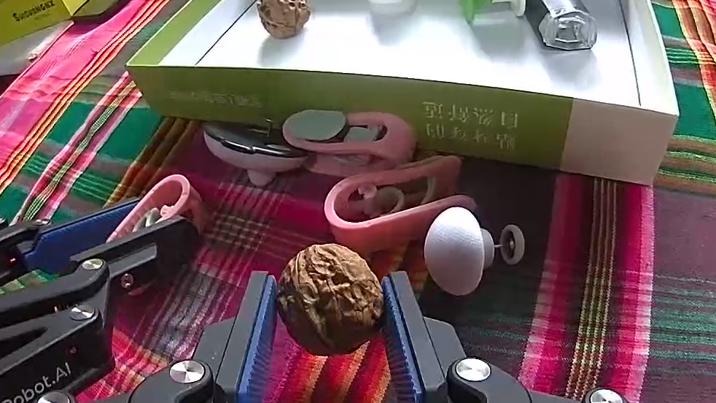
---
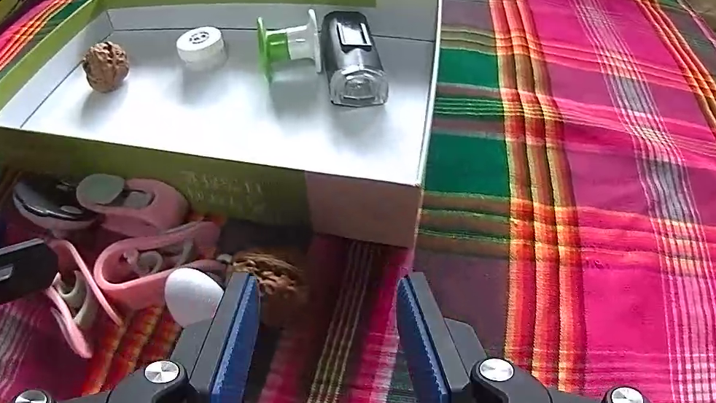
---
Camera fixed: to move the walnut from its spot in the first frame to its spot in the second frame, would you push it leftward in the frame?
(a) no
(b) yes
b
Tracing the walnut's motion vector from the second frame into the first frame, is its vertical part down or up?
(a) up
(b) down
b
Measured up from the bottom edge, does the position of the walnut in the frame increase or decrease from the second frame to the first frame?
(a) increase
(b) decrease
b
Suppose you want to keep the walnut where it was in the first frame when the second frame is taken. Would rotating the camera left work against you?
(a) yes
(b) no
b
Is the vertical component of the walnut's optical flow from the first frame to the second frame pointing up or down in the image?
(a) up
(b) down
a
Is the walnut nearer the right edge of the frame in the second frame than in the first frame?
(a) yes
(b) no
b
